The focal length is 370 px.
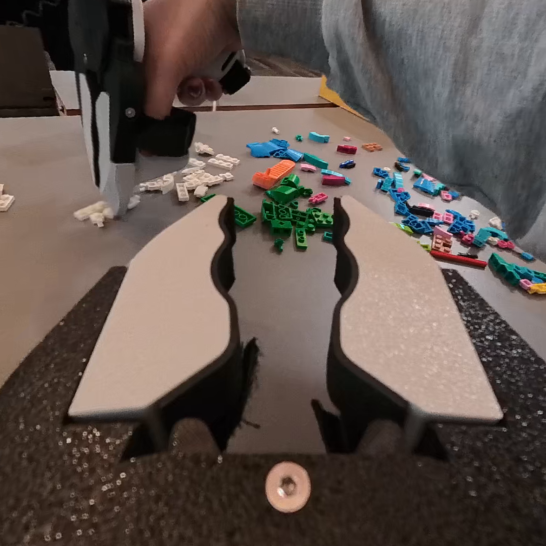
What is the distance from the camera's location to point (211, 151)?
0.379 m

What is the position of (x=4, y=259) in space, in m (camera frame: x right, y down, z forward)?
(-0.160, -0.011, 0.231)

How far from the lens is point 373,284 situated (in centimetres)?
8.9

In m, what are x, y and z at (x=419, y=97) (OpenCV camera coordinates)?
(0.078, -0.093, 0.183)

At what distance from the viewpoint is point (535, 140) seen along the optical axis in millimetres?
160

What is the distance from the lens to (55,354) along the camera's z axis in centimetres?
7.5

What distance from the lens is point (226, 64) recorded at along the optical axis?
0.249 m

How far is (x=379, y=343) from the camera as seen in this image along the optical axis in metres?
0.075

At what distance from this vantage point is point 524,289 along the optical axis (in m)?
0.290

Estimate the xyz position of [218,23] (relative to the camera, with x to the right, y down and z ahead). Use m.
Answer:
(-0.031, -0.150, 0.206)

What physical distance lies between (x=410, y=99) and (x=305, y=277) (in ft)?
0.427

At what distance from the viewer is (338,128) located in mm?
512

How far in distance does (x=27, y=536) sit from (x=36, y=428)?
17mm

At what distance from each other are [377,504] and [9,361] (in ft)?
0.624

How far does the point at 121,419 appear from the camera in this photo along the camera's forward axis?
6.6 cm
